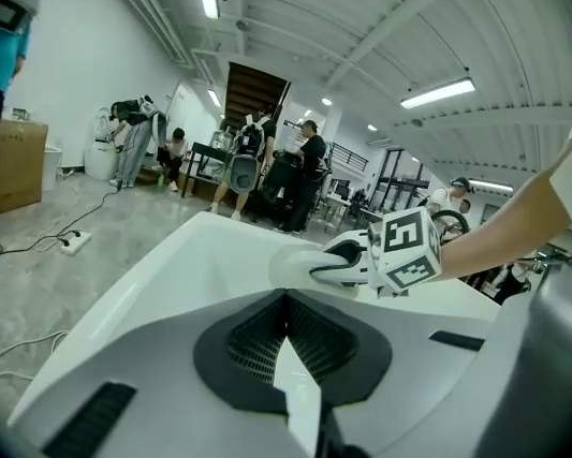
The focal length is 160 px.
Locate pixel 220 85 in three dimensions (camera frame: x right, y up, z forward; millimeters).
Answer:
(-1707, 3688, 3062)

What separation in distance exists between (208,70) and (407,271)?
14.250 ft

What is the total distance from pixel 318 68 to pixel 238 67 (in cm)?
156.6

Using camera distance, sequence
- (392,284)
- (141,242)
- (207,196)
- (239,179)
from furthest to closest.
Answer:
(207,196)
(239,179)
(141,242)
(392,284)

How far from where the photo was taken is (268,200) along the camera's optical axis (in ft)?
7.371

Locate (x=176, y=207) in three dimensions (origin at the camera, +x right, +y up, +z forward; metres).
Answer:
(-1.335, 0.238, 1.738)

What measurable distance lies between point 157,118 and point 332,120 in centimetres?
280.2

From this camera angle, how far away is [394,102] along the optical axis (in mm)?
2087

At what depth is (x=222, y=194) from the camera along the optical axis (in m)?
1.923

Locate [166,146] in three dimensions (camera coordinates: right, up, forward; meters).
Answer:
(-1.930, 1.291, 2.042)

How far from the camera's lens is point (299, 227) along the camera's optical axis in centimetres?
271.0

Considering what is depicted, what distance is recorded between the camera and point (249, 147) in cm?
171.4

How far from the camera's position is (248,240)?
39.6cm

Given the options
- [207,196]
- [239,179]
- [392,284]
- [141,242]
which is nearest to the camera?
[392,284]

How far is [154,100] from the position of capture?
6.633 ft

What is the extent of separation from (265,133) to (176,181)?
174.4 centimetres

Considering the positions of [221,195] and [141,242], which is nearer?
[141,242]

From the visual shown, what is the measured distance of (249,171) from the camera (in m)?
1.783

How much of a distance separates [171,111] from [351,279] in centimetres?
465.7

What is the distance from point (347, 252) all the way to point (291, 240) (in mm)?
209

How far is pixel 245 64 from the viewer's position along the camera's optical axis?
2.004 m

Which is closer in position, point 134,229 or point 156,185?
point 134,229

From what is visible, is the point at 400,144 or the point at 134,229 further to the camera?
the point at 400,144
